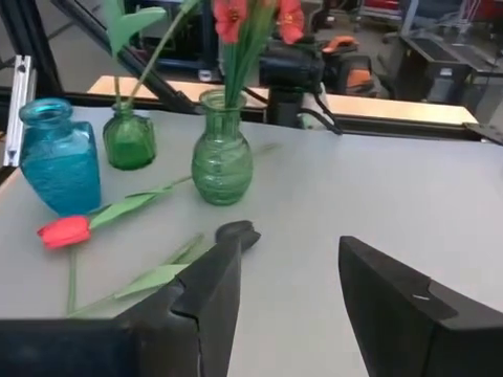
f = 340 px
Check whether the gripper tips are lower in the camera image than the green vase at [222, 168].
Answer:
Yes.
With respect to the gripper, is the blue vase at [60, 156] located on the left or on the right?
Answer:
left
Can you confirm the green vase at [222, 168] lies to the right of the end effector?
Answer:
No.
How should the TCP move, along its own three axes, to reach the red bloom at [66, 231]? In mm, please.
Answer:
left 204, down 101, forward 203
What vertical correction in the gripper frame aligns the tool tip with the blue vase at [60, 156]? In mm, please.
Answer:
down 29
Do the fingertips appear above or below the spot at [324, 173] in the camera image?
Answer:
Below.
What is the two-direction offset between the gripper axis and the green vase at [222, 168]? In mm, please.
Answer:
left 54, down 55
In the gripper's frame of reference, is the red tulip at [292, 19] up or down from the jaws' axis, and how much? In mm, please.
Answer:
up 88
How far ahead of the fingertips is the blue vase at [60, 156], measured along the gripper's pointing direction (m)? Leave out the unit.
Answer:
0.223
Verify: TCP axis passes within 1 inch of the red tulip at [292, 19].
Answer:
No.
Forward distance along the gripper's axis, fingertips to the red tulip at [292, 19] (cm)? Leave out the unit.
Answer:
19.4
